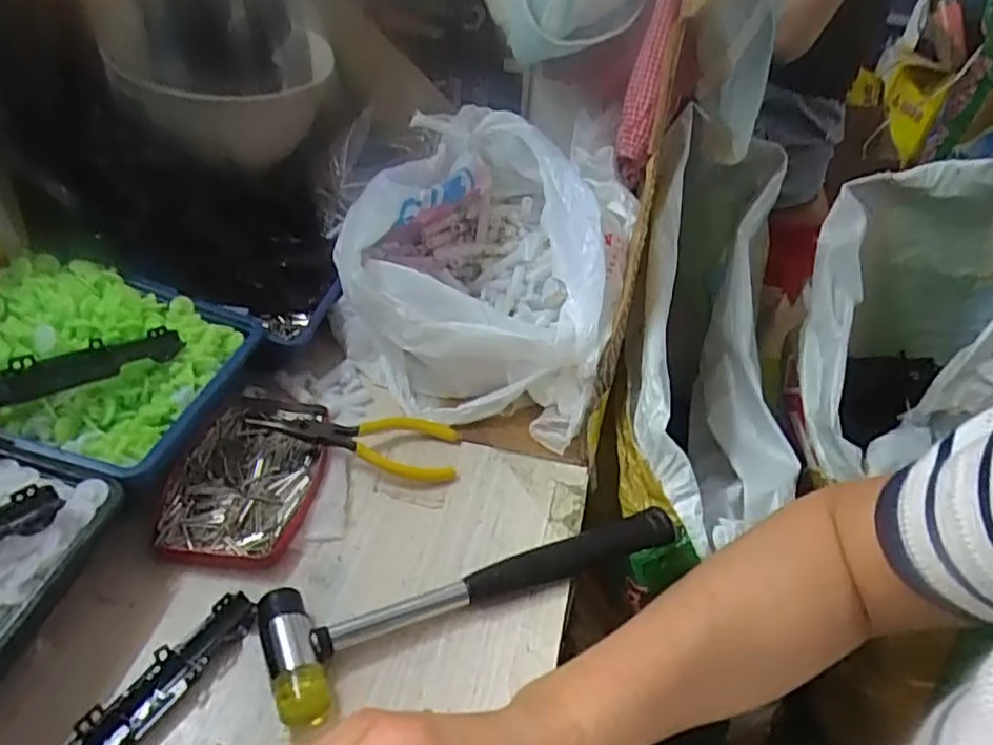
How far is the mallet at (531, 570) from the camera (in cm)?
36.7
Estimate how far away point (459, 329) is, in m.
0.460
